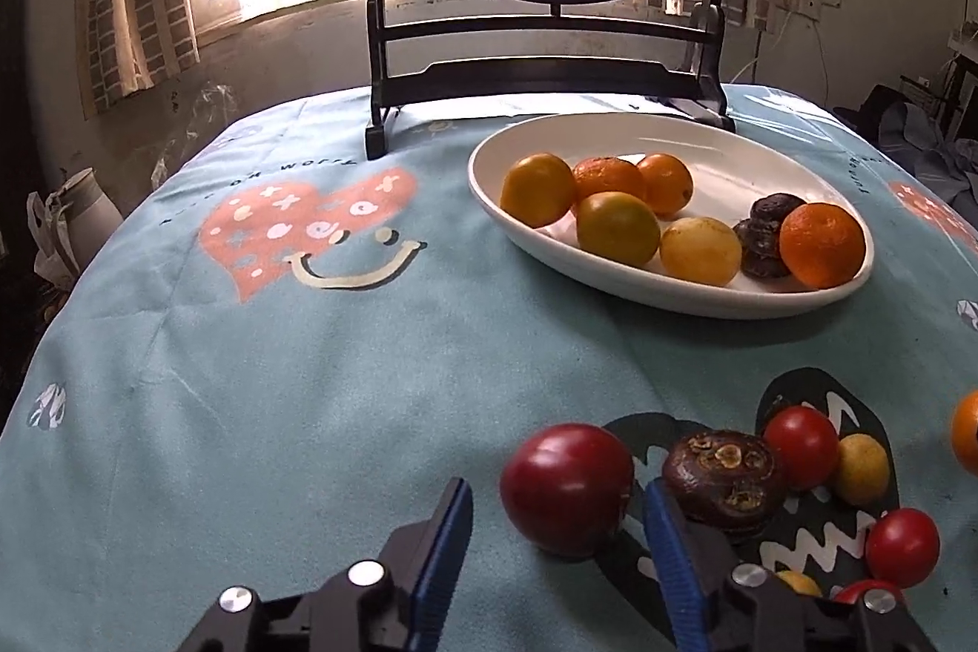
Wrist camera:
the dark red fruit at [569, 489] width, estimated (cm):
4
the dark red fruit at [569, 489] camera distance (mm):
118
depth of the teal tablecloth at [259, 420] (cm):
15
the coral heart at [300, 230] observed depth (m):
0.24
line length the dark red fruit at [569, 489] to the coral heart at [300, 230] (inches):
9
